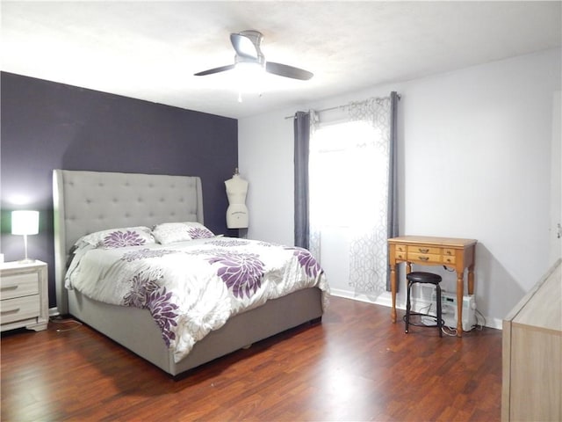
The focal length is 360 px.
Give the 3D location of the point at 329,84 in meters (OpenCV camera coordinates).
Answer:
(0.52, -1.35, 3.87)

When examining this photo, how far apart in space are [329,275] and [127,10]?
3437mm

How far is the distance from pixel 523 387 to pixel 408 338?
6.44ft

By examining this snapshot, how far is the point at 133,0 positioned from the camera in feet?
7.03

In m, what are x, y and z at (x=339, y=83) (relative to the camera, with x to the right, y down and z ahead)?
(0.62, -1.35, 3.82)

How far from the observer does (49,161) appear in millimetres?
3639

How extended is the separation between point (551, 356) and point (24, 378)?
291 cm

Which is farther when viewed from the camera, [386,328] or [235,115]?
[235,115]

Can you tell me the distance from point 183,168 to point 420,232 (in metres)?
3.04

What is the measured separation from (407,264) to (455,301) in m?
0.53

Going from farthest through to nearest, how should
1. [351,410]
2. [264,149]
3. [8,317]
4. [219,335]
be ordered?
[264,149] → [8,317] → [219,335] → [351,410]

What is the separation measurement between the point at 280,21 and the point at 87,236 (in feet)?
8.90

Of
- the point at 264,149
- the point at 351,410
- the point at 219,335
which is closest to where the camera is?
the point at 351,410

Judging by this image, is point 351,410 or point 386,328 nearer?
point 351,410

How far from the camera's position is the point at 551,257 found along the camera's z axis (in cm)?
293

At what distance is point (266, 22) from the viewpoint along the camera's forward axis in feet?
7.96

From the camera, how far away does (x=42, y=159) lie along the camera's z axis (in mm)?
3590

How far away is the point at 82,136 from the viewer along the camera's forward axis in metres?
3.86

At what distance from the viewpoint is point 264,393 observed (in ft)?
7.23

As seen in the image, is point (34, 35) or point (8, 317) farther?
point (8, 317)

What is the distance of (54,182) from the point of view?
358cm

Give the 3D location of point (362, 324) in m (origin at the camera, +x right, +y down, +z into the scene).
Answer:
(0.76, 1.07, 3.40)

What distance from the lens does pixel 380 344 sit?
9.66ft
